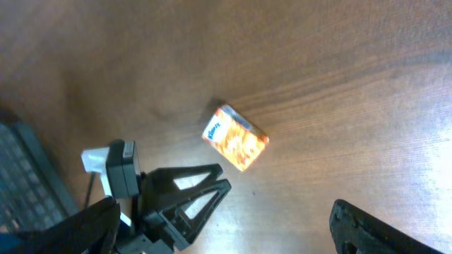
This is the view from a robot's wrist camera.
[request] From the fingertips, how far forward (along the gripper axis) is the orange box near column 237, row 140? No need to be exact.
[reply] 19cm or so.
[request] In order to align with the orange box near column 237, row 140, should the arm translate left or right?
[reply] Right, as far as I can tell.
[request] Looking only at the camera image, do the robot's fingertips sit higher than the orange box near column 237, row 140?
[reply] No.
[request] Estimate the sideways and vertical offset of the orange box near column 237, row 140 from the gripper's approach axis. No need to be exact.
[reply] It's 2cm right and 7cm down.
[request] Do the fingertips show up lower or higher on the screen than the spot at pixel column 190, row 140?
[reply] The fingertips are lower in the photo.
